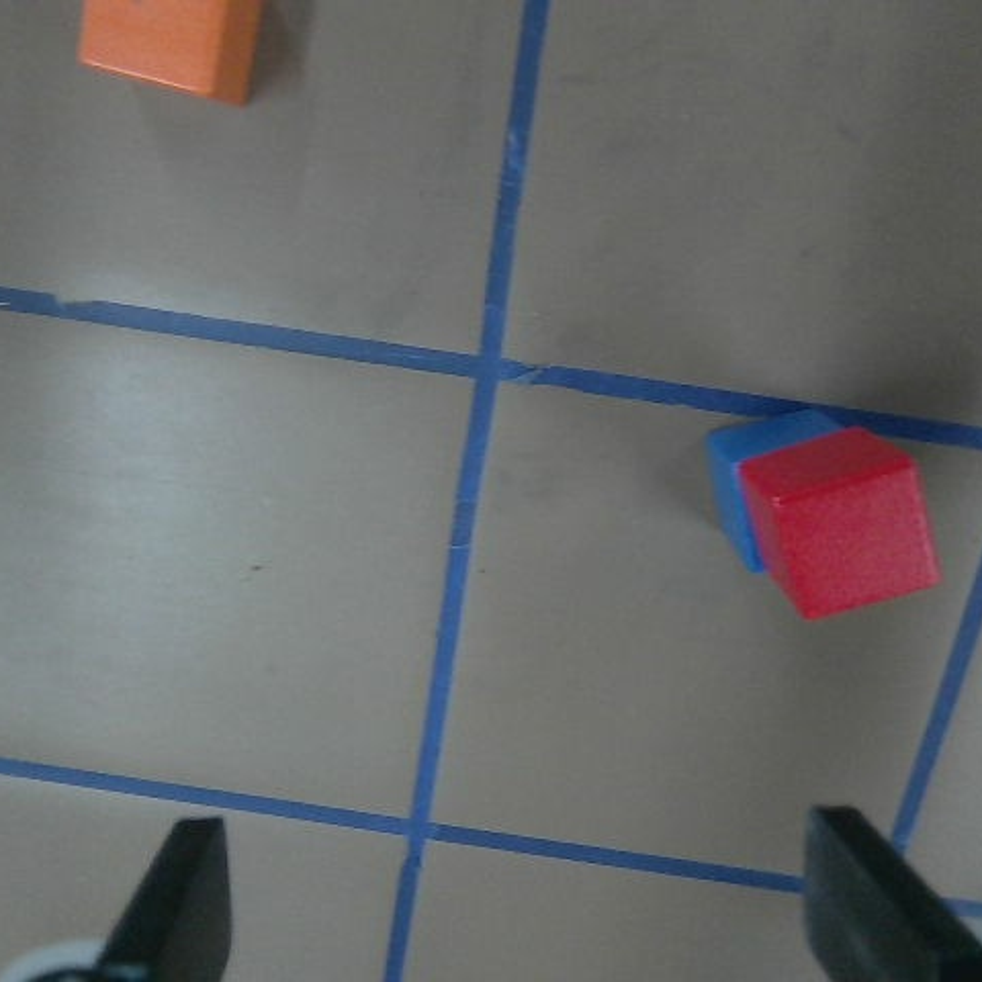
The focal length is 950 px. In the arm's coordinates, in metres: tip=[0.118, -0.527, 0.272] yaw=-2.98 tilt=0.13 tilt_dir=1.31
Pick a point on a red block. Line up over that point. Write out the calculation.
Red block: at (837, 510)
Going straight down, the gripper lands at: (498, 481)
Gap right in the picture ≈ 0.118 m
Gap up in the picture ≈ 0.008 m (measured parallel to the ground, though from here the point appears below the landing spot)
Picture right, in the arm's axes = (cos(yaw), sin(yaw)) = (cos(-2.98), sin(-2.98)) = (-0.987, -0.161)
Picture up, in the arm's axes = (-sin(yaw), cos(yaw)) = (0.161, -0.987)
Move = gap right × picture right + gap up × picture up = 0.118 × (-0.987, -0.161) + 0.008 × (0.161, -0.987) = (-0.115, -0.027) m
New position = tip + move = (0.118, -0.527) + (-0.115, -0.027) = (0.003, -0.554) m
Length of the move = √((-0.115)² + (-0.027)²) = 0.118 m
Lined up already (within 0.02 m)? 0.118 ≥ 0.02, so no
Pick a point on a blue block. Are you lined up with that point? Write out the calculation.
Blue block: at (733, 444)
Going straight down, the gripper lands at: (498, 481)
Gap right in the picture ≈ 0.098 m
Gap up in the picture ≈ 0.021 m
Picture right, in the arm's axes = (cos(yaw), sin(yaw)) = (cos(-2.98), sin(-2.98)) = (-0.987, -0.161)
Picture up, in the arm's axes = (-sin(yaw), cos(yaw)) = (0.161, -0.987)
Move = gap right × picture right + gap up × picture up = 0.098 × (-0.987, -0.161) + 0.021 × (0.161, -0.987) = (-0.093, -0.037) m
New position = tip + move = (0.118, -0.527) + (-0.093, -0.037) = (0.025, -0.564) m
Length of the move = √((-0.093)² + (-0.037)²) = 0.100 m
Lined up (within 0.02 m)? 0.100 ≥ 0.02, so no
